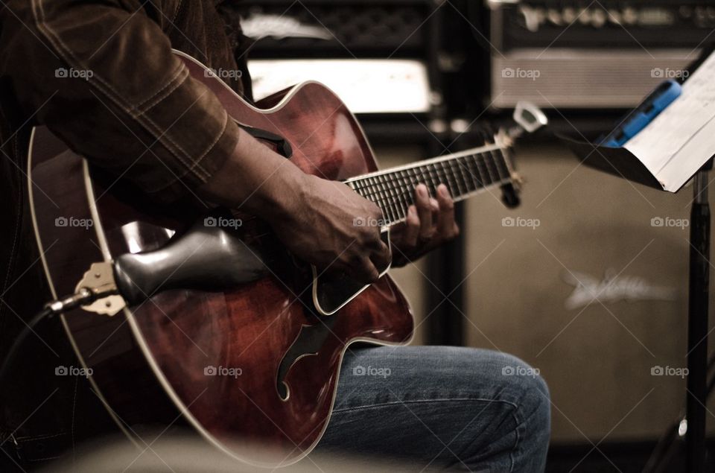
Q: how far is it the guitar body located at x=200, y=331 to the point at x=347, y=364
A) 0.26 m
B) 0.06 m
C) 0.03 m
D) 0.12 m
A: A
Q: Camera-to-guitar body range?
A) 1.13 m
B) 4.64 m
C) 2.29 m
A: A
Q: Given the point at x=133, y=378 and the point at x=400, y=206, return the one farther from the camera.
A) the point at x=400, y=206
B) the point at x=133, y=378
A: A
